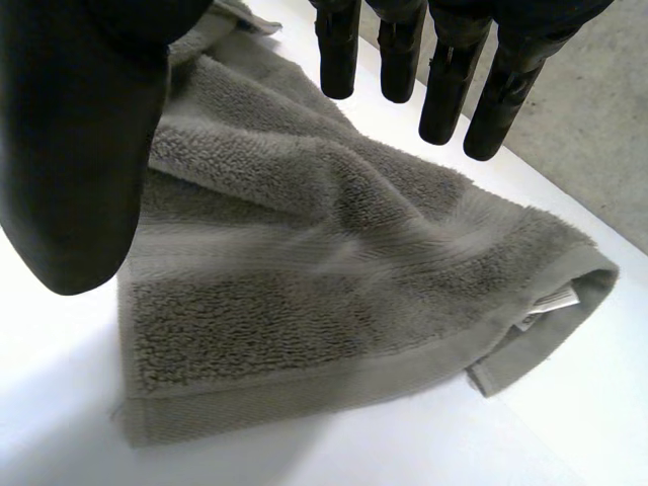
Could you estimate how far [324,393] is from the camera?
192mm

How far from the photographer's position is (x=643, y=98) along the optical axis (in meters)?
0.562

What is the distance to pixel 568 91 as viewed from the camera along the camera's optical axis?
1.999 ft

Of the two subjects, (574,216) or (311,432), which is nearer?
(311,432)

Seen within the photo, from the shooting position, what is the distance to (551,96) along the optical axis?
624mm

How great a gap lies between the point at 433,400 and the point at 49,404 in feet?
0.589

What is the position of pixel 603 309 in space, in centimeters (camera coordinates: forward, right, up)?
(38.4, 27.6, -6.8)

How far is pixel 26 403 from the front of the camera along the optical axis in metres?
0.155

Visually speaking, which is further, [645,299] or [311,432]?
[645,299]

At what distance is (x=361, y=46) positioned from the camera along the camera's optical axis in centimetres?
71.3

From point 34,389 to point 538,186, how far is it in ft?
2.097

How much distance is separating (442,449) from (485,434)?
0.098 ft

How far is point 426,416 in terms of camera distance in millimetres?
208

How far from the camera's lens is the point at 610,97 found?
58.3 centimetres

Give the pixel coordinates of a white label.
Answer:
(552,300)

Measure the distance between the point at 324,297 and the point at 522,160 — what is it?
587 mm

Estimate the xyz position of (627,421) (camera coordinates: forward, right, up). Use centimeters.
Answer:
(27.4, 21.3, -12.6)

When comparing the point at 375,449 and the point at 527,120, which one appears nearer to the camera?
the point at 375,449
